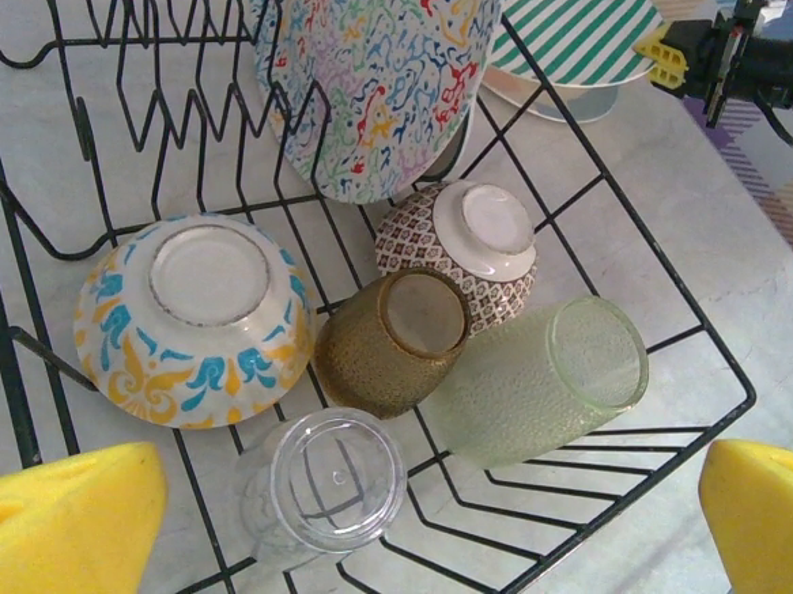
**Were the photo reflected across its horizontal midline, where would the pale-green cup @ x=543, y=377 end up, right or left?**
right

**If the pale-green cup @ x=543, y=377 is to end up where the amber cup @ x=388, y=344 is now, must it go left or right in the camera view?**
left

